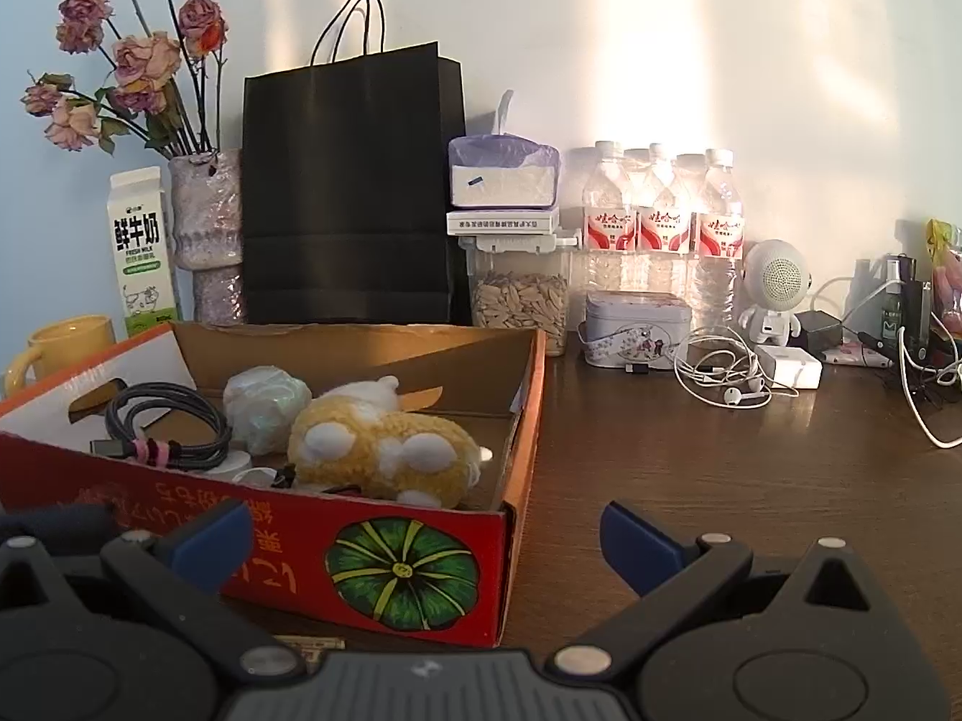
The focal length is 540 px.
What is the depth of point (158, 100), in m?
0.502
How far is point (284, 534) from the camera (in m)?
0.194
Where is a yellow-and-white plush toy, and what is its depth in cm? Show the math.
Position in the image: (353, 435)
Edges: (295, 420), (480, 456)
Span in the image = sqrt((480 - 295)**2 + (456 - 420)**2) = 188 px
Real span ~ 10.0 cm
Depth = focal length * real span / span in the image = 540 * 10.0 / 188 = 28.7 cm
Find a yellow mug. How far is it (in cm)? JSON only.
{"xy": [61, 344], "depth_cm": 41.9}
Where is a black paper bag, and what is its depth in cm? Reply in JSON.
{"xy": [345, 143], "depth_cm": 53.5}
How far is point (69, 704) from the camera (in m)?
0.040
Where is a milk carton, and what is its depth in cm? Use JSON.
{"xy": [137, 228], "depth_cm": 57.5}
